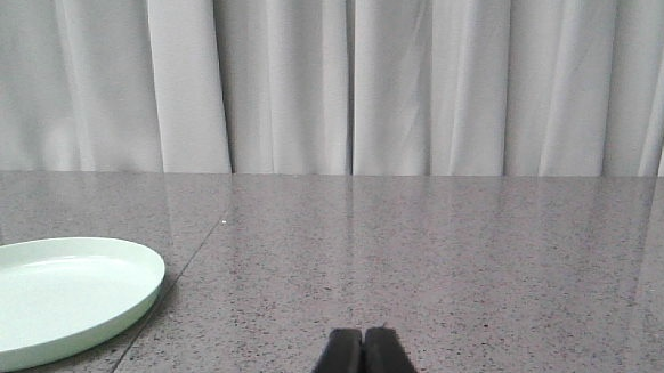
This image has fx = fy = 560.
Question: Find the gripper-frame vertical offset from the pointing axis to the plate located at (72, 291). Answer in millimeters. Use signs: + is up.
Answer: -127

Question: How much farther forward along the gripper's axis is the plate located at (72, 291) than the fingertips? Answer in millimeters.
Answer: 281

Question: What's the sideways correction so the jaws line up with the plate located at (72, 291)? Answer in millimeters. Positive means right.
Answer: -218

